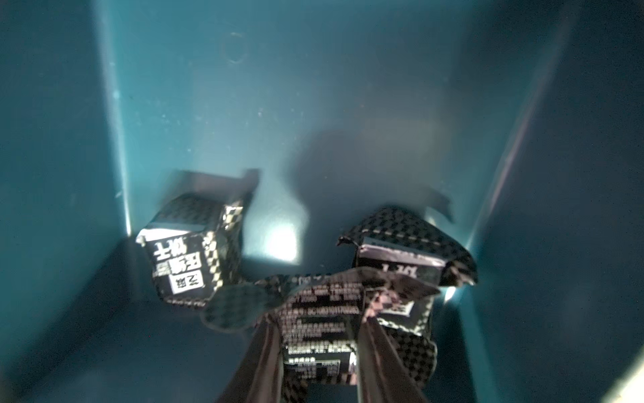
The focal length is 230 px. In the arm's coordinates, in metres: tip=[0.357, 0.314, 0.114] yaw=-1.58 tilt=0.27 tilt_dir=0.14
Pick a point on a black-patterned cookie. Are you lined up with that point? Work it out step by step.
Black-patterned cookie: at (321, 313)
Spot straight below the gripper: (318, 326)
Offset right in the picture ≈ 0.002 m
Offset up in the picture ≈ 0.015 m
Picture right, in the arm's axes = (cos(yaw), sin(yaw)) = (cos(-1.58), sin(-1.58)) = (-0.009, -1.000)
Picture up, in the arm's axes = (-sin(yaw), cos(yaw)) = (1.000, -0.009)
Move = offset right · picture right + offset up · picture up = 0.002 · (-0.009, -1.000) + 0.015 · (1.000, -0.009) = (0.015, -0.002) m
Goal = tip + move = (0.357, 0.314) + (0.015, -0.002) = (0.372, 0.312) m
Distance to move = √(0.015² + (-0.002)²) = 0.015 m
Lined up (within 0.02 m)? 0.015 < 0.02, so yes
